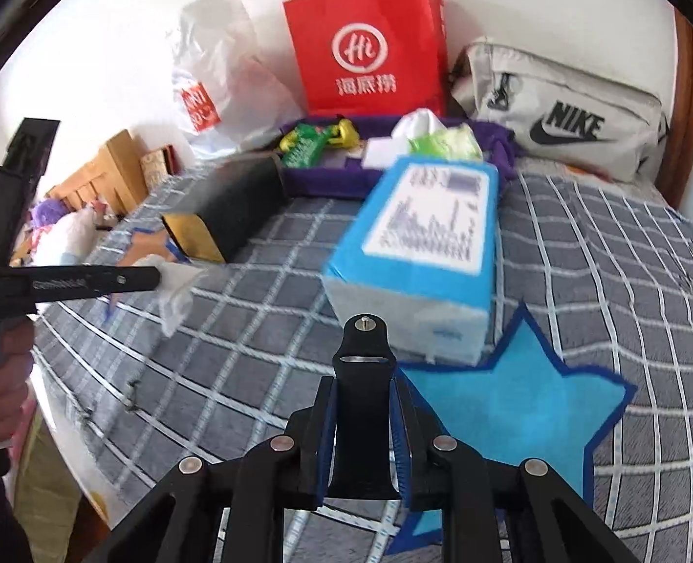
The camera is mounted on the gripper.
Operator: Looking at this photo, what's the depth of the black strap at <363, 368>, in centimeters? No need to be exact.
Robot: 11 centimetres
Operator: Quick one: depth of the spot at pixel <379, 296>, in centimeters? No need to be exact.
Robot: 15 centimetres
Operator: Which one is closer up, the spot at pixel <509, 269> or the spot at pixel <489, 146>?
Robot: the spot at pixel <509, 269>
Operator: Measure how much further back the spot at pixel <326, 315> is relative to the spot at pixel <416, 367>. Report lengths in centimeters. No need to be exact.
Robot: 4 centimetres
